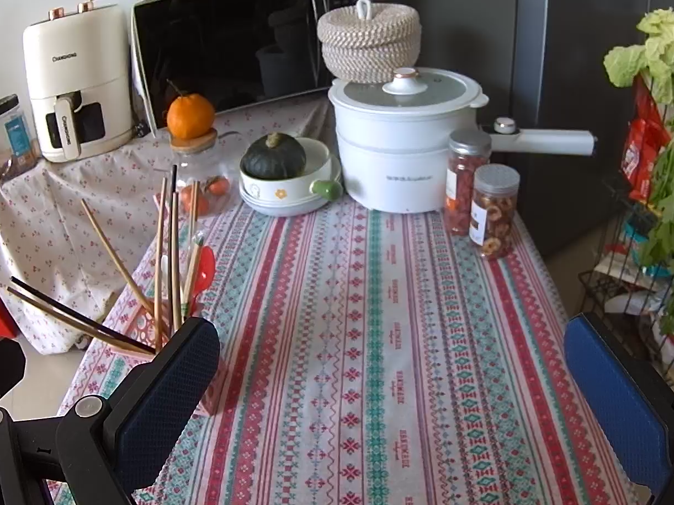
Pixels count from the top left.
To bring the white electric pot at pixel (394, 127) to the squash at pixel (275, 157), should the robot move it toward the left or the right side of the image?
Left
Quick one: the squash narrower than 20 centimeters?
Yes
